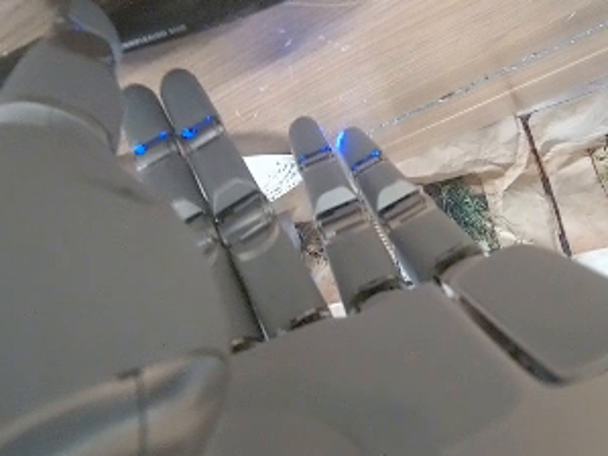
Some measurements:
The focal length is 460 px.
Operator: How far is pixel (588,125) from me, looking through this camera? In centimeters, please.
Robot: 58.0 cm.
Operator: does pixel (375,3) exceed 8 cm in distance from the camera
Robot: Yes.
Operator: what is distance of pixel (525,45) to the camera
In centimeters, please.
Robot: 32.4 cm.
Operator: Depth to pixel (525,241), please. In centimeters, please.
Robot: 59.6 cm.
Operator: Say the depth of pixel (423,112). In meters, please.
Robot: 0.414 m.
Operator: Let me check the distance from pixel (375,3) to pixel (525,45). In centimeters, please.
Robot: 19.3 cm.
